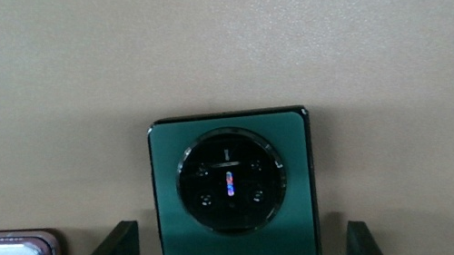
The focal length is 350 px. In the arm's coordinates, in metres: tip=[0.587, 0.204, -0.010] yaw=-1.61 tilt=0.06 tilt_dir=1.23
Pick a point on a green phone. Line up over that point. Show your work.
Green phone: pixel (235, 216)
Spot straight below the gripper: (243, 229)
Error right in the picture ≈ -0.002 m
Error up in the picture ≈ 0.013 m
Picture right, in the arm's axes = (cos(yaw), sin(yaw)) = (cos(-1.61), sin(-1.61)) = (-0.039, -0.999)
Picture up, in the arm's axes = (-sin(yaw), cos(yaw)) = (0.999, -0.039)
Move = error right × picture right + error up × picture up = -0.002 × (-0.039, -0.999) + 0.013 × (0.999, -0.039) = (0.013, 0.001) m
Target = tip + move = (0.587, 0.204) + (0.013, 0.001) = (0.600, 0.205) m
Distance to move = √(0.013² + 0.001²) = 0.013 m
Lined up before moving (within 0.02 m)? 0.013 < 0.02, so yes
